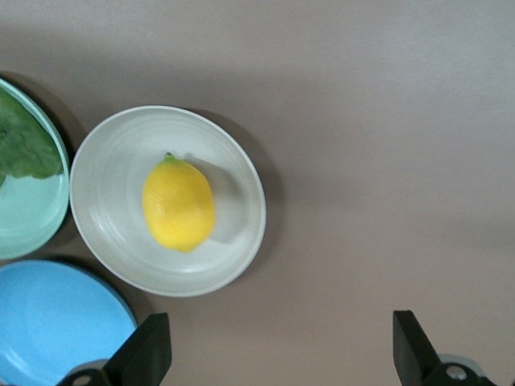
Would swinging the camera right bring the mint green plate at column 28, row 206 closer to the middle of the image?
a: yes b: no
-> b
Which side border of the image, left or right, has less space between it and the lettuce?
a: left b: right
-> a
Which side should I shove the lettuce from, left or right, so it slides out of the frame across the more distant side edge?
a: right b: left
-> b
